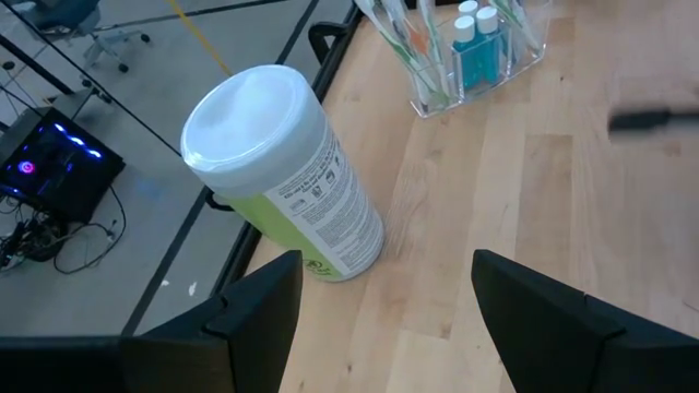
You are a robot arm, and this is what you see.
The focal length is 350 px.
Quick one: depth of the spot at pixel (x=314, y=202)? Give it in metres.
Answer:
0.271 m.
From the camera, how far is the spot at pixel (x=409, y=361)? Give it in metres.
Answer:
Approximately 0.322 m.
Hey, which is nearer the camera, the spot at pixel (x=180, y=263) or the spot at pixel (x=238, y=42)?
Answer:
The spot at pixel (x=180, y=263) is nearer.
The spot at pixel (x=481, y=271) and the spot at pixel (x=70, y=230): which of them is farther from the lens?
Answer:
I'd go with the spot at pixel (x=70, y=230).
Checking: how far is the spot at pixel (x=118, y=360) from my camera right now? Give it in metres.
Answer:
Around 0.036 m.
Checking: how far is the spot at pixel (x=70, y=230) from the spot at pixel (x=118, y=360)? Give it in metres.
Answer:
Approximately 2.547 m.
Let me check the distance from the spot at pixel (x=481, y=271) to the spot at pixel (x=314, y=202). Give it in metres.
Answer:
Around 0.184 m, point to point.
